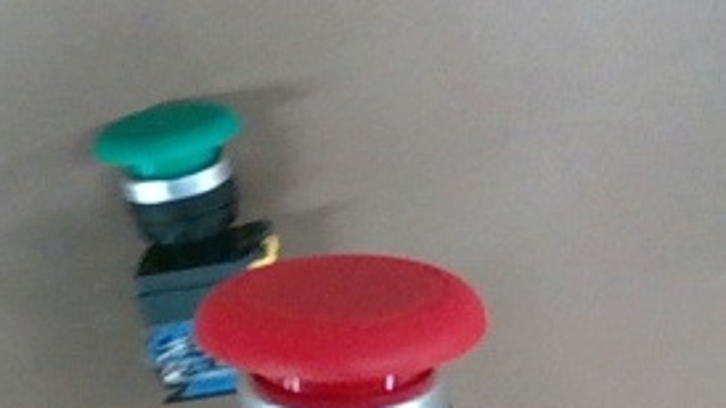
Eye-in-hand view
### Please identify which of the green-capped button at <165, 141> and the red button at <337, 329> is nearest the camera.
The red button.

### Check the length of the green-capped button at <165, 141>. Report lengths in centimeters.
Approximately 3.7 centimetres.

